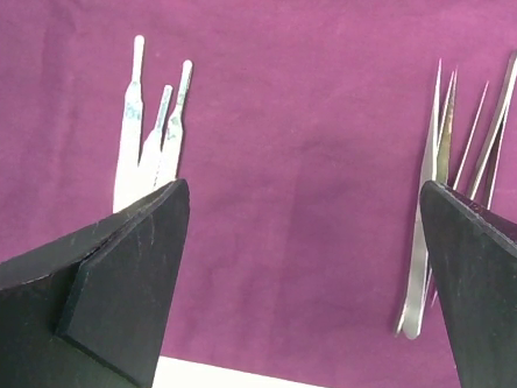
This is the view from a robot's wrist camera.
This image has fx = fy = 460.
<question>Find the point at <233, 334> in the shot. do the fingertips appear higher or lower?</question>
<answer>higher</answer>
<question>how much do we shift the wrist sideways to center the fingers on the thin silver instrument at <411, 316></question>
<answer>52 millimetres to the right</answer>
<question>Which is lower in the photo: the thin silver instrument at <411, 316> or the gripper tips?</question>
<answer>the thin silver instrument at <411, 316></answer>
